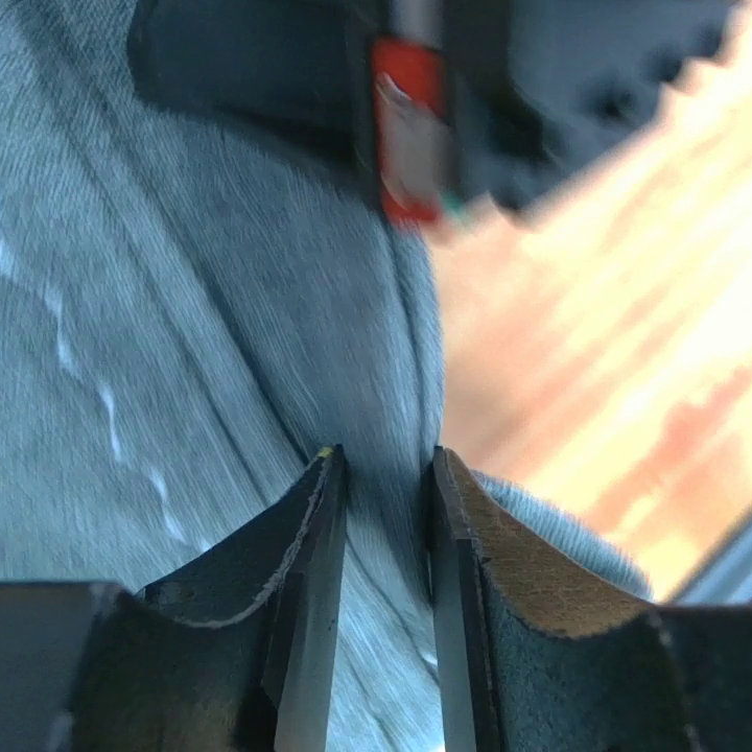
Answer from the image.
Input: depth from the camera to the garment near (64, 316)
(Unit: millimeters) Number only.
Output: 146
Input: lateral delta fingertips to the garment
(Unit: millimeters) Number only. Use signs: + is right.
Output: -70
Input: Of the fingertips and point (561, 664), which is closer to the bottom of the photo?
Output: point (561, 664)
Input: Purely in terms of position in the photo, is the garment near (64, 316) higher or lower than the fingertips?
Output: higher
